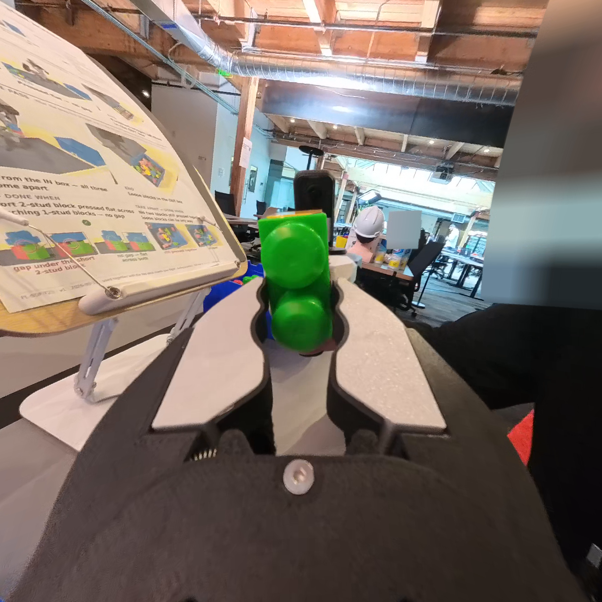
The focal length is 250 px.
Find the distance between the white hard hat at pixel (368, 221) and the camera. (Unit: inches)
The white hard hat at pixel (368, 221) is at a depth of 67.3 in.
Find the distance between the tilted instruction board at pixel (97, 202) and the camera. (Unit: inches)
The tilted instruction board at pixel (97, 202) is at a depth of 9.9 in.
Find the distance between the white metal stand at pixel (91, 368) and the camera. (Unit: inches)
The white metal stand at pixel (91, 368) is at a depth of 11.0 in.
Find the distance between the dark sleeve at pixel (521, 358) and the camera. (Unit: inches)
The dark sleeve at pixel (521, 358) is at a depth of 13.9 in.
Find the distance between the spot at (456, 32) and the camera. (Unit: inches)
The spot at (456, 32) is at a depth of 98.3 in.
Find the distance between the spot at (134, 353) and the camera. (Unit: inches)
The spot at (134, 353) is at a depth of 15.9 in.
